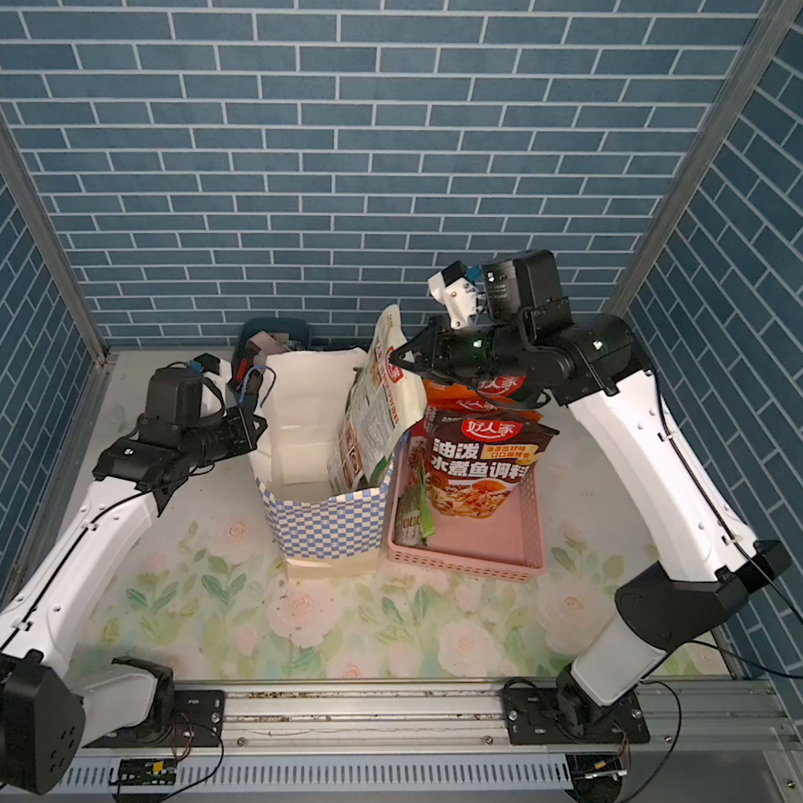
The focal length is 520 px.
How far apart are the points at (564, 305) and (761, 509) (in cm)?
58.0
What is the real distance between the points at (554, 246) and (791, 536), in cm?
63.4
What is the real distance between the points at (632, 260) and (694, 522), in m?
0.827
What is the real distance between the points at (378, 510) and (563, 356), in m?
0.354
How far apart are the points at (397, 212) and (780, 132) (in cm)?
58.4
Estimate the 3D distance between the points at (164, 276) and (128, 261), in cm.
7.6
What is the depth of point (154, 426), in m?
0.597
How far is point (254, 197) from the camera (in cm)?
98.4
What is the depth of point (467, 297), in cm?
62.4
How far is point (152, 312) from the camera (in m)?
1.191
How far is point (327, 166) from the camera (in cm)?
94.0
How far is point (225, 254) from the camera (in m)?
1.073
